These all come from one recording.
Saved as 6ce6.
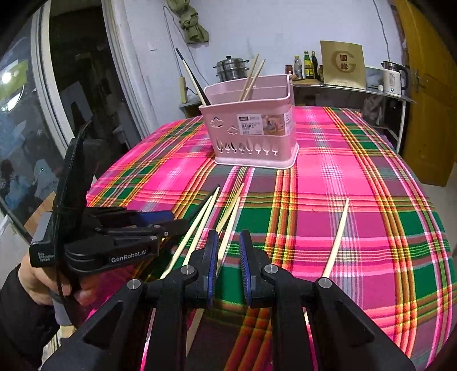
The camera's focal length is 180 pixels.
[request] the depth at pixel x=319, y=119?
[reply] around 40.2 cm
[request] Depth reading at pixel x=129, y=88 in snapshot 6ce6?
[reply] around 98.5 cm
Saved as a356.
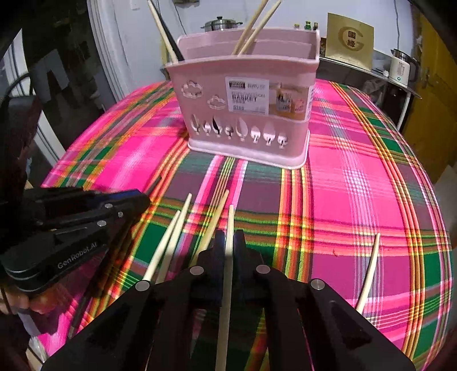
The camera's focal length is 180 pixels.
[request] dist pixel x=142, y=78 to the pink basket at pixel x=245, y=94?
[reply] around 117.9 cm
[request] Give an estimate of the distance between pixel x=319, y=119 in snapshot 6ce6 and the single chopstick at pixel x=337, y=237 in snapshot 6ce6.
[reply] around 37.5 cm
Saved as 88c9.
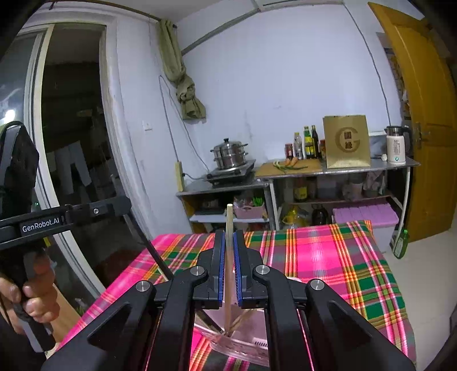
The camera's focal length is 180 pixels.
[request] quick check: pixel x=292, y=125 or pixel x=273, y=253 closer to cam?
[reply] pixel x=273, y=253
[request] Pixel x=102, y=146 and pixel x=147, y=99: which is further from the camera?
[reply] pixel x=102, y=146
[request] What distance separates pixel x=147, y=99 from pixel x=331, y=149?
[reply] around 131.2 cm
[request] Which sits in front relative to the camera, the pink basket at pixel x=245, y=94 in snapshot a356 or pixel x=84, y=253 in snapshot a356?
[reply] pixel x=84, y=253 in snapshot a356
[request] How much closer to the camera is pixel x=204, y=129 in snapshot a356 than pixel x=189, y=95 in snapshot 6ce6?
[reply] 115.9 cm
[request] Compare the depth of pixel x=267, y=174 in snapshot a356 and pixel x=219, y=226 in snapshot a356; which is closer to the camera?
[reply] pixel x=219, y=226 in snapshot a356
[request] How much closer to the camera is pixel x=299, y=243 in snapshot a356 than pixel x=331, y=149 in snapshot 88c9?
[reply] 76.0 cm
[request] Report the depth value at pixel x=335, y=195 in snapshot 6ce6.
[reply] around 19.4 cm
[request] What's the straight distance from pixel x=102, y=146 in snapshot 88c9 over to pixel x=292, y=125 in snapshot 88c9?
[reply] around 280.3 cm
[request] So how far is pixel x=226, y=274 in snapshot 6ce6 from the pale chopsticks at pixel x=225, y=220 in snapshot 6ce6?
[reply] around 7.0 cm
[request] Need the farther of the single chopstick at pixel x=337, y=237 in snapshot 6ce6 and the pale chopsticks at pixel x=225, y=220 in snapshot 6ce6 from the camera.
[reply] the pale chopsticks
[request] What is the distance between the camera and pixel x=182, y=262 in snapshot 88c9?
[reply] around 49.9 cm
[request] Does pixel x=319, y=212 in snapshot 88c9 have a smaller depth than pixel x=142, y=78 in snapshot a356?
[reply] no
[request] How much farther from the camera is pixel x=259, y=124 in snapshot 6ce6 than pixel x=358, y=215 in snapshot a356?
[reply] 10.8 cm
